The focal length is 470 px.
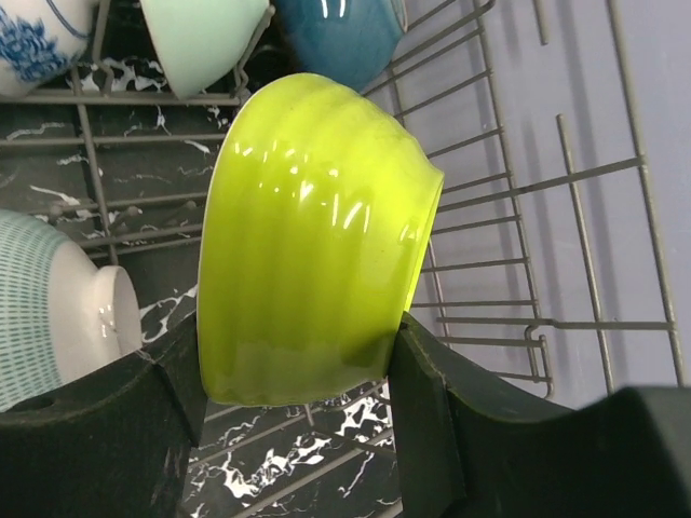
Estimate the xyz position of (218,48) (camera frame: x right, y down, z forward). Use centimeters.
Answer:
(-7.0, -11.6, 25.5)

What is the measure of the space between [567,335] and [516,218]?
0.08m

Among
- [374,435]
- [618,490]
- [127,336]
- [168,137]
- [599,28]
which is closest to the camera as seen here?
[618,490]

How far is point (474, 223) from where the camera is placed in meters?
0.35

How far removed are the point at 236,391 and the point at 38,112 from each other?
254mm

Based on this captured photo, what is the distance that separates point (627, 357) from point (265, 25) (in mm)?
292

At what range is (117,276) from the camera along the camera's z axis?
185mm

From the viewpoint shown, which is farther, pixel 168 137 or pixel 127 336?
pixel 168 137

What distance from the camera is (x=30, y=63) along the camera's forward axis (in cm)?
20.7

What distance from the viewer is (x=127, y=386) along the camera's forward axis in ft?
0.26

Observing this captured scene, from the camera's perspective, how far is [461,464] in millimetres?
69

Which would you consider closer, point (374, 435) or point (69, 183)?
point (69, 183)

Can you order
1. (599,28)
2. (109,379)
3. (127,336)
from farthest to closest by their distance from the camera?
(599,28), (127,336), (109,379)

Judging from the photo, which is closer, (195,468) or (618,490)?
(618,490)

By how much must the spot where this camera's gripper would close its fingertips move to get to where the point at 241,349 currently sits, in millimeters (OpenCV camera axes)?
(-11, 3, -35)

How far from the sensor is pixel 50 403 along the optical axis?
7.2 cm

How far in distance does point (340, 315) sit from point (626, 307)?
0.24 m

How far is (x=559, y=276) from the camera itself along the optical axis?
31.2cm

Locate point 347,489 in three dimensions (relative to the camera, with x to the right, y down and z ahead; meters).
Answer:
(0.001, 0.195, 0.393)

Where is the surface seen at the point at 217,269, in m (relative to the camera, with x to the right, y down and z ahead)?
(-0.029, 0.002, 0.106)

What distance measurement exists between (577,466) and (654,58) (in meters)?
0.28

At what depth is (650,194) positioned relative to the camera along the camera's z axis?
0.809ft

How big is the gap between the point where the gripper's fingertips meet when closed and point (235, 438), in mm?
230

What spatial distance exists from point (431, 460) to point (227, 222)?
0.211ft

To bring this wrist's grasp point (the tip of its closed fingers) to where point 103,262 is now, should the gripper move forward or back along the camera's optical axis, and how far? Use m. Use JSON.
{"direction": "forward", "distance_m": 0.144}

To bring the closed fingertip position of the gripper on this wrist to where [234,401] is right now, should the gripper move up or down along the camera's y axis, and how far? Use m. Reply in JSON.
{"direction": "down", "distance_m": 0.019}

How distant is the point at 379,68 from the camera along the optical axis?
1.079 feet
